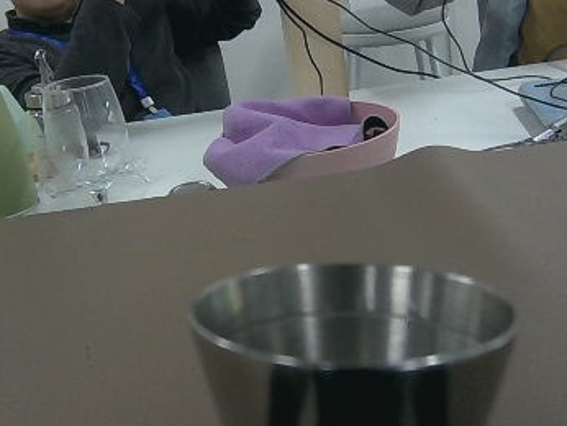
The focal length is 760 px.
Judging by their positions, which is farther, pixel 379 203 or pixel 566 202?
pixel 379 203

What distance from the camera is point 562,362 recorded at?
370mm

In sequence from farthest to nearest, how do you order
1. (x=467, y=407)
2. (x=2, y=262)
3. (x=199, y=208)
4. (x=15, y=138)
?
(x=15, y=138) > (x=199, y=208) > (x=2, y=262) > (x=467, y=407)

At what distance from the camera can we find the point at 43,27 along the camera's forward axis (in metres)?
1.374

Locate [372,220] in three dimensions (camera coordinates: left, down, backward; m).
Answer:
(-0.064, 0.005, -0.549)

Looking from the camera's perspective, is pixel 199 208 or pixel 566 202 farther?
pixel 199 208

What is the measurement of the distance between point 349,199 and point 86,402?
27.1 cm

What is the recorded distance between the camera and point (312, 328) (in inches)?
9.74

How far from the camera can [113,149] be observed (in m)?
0.743

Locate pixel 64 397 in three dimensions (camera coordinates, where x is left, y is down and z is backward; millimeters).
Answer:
(113, 95, -400)

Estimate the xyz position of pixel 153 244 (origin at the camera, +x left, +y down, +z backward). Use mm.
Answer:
(96, 23, -562)

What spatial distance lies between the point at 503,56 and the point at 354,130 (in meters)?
0.808

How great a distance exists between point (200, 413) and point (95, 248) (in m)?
0.234

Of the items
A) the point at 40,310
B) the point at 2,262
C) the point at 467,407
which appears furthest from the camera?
the point at 2,262

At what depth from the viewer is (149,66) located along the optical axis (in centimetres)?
143.0

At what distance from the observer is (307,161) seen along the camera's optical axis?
2.365 feet

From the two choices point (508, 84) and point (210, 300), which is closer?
point (210, 300)

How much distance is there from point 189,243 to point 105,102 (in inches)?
9.05

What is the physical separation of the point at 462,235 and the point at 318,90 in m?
0.740

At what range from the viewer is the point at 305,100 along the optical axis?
88.1cm

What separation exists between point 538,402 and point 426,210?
22.3 cm

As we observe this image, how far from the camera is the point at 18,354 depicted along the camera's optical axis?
446 mm

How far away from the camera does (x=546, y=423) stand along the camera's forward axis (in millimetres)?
334
